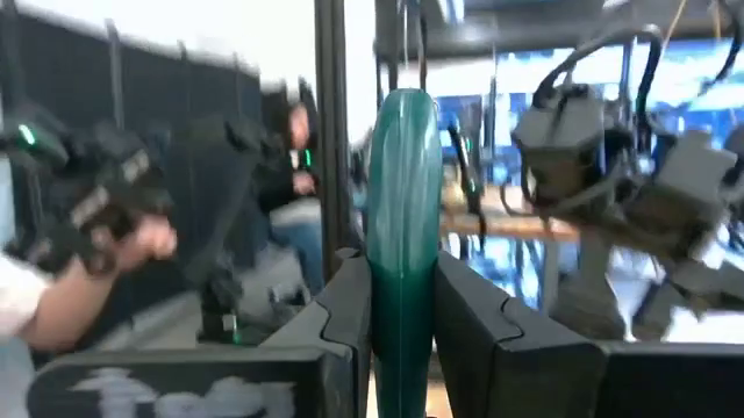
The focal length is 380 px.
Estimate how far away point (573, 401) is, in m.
0.042
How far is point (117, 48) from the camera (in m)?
1.779
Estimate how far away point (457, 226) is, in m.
1.463
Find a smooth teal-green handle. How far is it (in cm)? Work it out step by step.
Location: (403, 192)
Endpoints: (368, 251), (436, 255)
Span in pixels = √((436 - 368)² + (255 - 251)²) = 68 px
Physical span ≈ 1.7 cm
Distance = focal length · physical span / span in pixels = 380 · 1.7 / 68 = 9.5 cm
